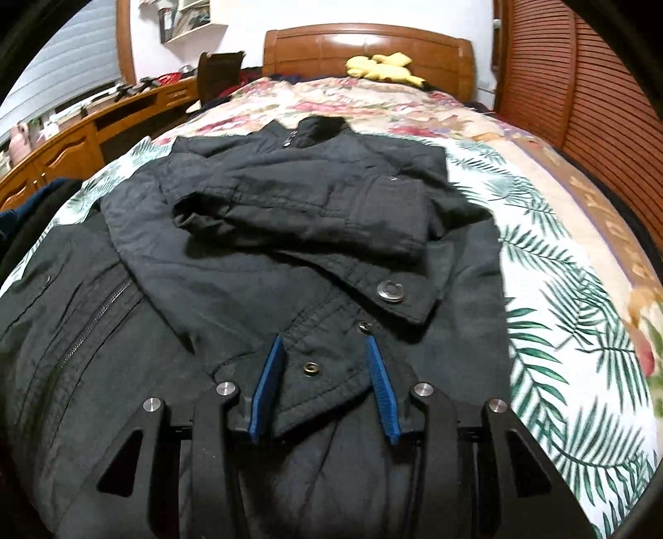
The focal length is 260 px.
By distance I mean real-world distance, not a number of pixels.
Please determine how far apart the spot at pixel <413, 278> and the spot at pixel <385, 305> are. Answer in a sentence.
The spot at pixel <385, 305> lies at a distance from the spot at pixel <413, 278> of about 0.027 m.

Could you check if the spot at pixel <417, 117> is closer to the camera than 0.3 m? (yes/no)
no

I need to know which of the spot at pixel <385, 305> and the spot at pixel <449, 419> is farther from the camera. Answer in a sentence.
As for the spot at pixel <385, 305> and the spot at pixel <449, 419>, the farther away is the spot at pixel <385, 305>.

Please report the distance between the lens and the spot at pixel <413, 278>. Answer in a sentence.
The photo places the spot at pixel <413, 278> at a depth of 0.140 m.

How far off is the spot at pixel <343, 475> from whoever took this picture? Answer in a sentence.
The photo places the spot at pixel <343, 475> at a depth of 0.077 m.

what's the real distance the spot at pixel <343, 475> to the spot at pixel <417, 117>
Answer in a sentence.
The spot at pixel <343, 475> and the spot at pixel <417, 117> sit about 0.750 m from each other.

